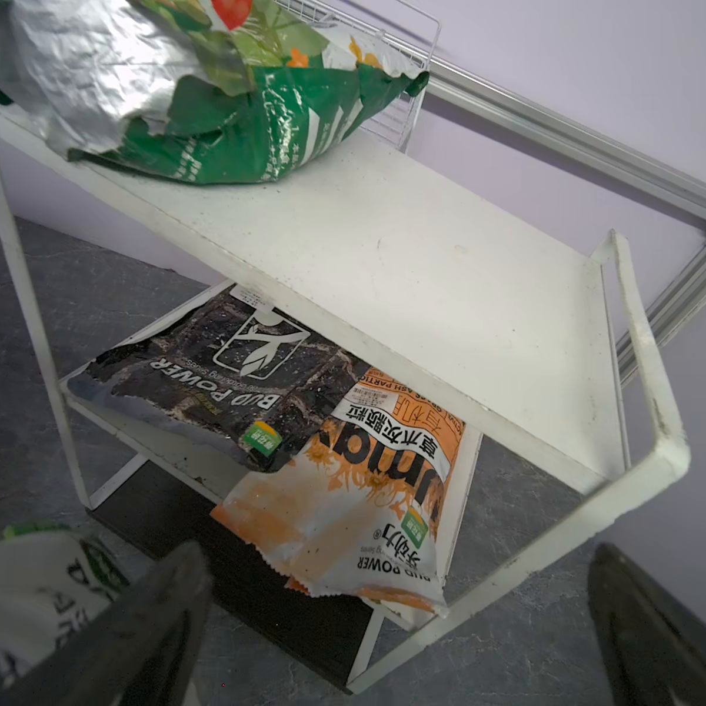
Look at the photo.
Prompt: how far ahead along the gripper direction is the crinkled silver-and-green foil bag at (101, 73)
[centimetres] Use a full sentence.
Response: Measured along the approach axis, the fingertips are short of the crinkled silver-and-green foil bag at (101, 73) by 8.8 cm.

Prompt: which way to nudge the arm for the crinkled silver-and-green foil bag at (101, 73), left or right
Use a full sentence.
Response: Relative to my fingers, the crinkled silver-and-green foil bag at (101, 73) is on my left.

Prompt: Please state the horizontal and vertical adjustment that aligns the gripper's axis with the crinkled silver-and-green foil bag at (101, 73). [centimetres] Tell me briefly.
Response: It's 9.7 cm left and 10.4 cm up.

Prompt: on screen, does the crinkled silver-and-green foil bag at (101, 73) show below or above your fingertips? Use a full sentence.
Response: The crinkled silver-and-green foil bag at (101, 73) appears above the fingertips in the photo.

